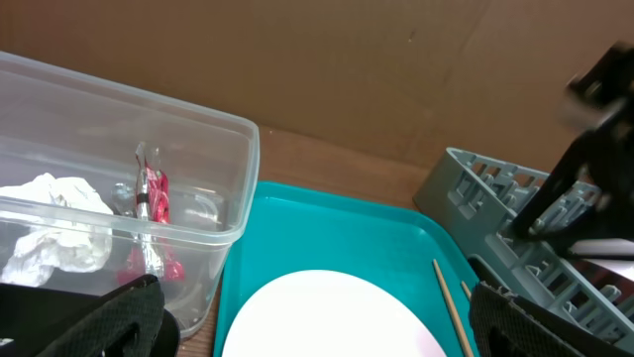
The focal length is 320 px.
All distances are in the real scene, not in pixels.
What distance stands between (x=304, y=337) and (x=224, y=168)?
0.190m

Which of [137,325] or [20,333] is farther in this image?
[20,333]

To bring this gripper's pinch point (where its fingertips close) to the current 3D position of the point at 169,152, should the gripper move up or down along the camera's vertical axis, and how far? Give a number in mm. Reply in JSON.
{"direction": "up", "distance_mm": 62}

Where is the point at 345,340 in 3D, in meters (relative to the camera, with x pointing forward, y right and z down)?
(0.270, 0.023, 0.135)

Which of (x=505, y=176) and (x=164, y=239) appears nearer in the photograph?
(x=164, y=239)

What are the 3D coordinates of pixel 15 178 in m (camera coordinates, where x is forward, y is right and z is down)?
(0.299, -0.285, -0.001)

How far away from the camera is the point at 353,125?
0.623 metres

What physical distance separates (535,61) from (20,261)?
0.761 metres

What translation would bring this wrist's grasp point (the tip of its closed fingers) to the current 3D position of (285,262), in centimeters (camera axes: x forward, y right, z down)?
(23.5, -3.2, 5.1)

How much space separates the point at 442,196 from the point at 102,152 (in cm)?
44.6

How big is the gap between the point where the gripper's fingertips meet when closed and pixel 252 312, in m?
0.177

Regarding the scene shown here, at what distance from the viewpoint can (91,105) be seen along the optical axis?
30.3 cm

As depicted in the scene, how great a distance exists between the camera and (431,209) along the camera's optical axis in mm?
507

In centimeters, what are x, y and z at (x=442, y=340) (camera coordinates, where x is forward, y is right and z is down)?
(31.0, 12.1, 15.6)

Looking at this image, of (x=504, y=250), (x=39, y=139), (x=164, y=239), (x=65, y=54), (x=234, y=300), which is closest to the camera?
(x=164, y=239)

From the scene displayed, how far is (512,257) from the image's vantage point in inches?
14.44

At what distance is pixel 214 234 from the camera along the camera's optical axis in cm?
18.8

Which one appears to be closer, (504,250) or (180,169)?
(180,169)

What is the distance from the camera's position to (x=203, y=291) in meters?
0.217

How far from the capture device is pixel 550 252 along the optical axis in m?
0.330

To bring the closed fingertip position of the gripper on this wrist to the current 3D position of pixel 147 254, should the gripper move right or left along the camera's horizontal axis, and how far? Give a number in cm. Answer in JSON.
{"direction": "left", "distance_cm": 10.4}

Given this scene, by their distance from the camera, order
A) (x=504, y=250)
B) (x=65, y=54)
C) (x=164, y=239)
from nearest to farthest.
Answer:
(x=164, y=239) < (x=504, y=250) < (x=65, y=54)

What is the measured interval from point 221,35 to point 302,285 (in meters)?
0.421

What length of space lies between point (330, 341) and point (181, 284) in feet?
0.430

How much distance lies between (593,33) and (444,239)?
491 mm

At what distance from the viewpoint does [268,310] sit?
26.3 cm

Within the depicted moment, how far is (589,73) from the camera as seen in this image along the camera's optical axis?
234 mm
